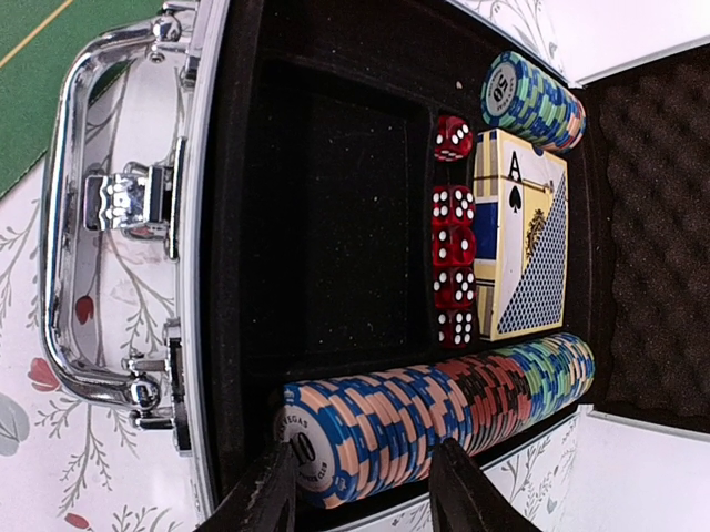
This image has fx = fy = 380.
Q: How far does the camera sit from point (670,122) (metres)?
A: It's 0.145 m away.
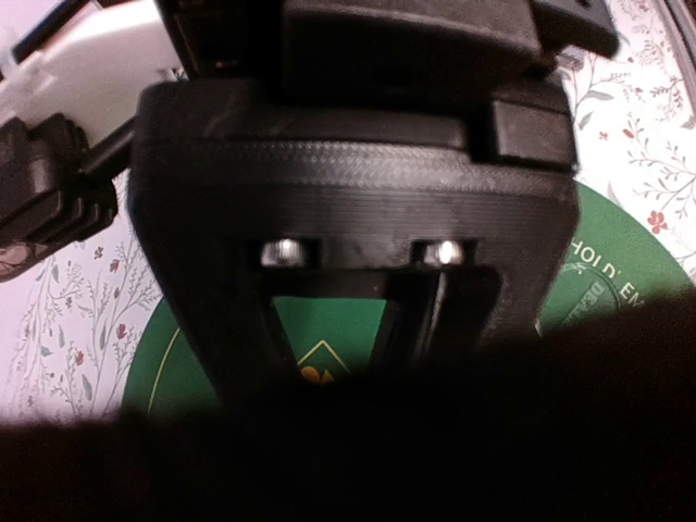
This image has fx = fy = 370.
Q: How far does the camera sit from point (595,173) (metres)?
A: It's 0.227 m away.
